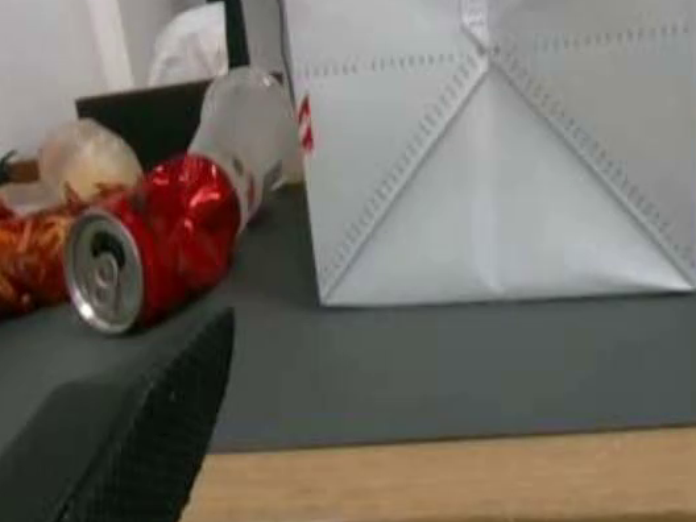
1. In this picture, how far from the camera is the spot at pixel column 616, row 373?
24.1 cm.
2. From where the camera is, is the spot at pixel column 563, row 444 the more distant one compared to the spot at pixel column 253, row 88? Yes or no?
No.
3. The spot at pixel column 253, row 88 from the spot at pixel column 596, row 313, distance?
37.1 cm.
4. Say the depth of the spot at pixel column 596, row 313.
28.9 cm.
5. Farther one, the spot at pixel column 658, row 349 or the spot at pixel column 185, row 87?
The spot at pixel column 185, row 87.
